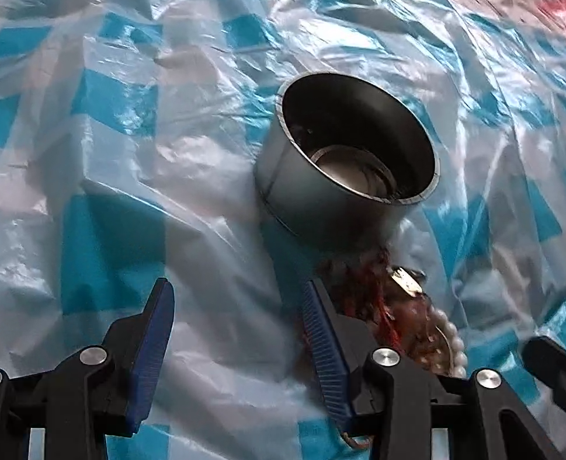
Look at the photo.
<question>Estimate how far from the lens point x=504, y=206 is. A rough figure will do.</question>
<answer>Roughly 0.23 metres</answer>
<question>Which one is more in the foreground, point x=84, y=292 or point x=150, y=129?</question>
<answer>Point x=84, y=292</answer>
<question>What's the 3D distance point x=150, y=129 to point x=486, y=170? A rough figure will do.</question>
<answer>Roughly 0.23 metres</answer>
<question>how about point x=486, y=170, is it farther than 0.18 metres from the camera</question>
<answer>Yes</answer>
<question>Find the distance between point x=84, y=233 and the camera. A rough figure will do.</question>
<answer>Roughly 0.15 metres</answer>
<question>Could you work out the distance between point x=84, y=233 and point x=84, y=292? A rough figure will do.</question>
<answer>Roughly 0.03 metres</answer>
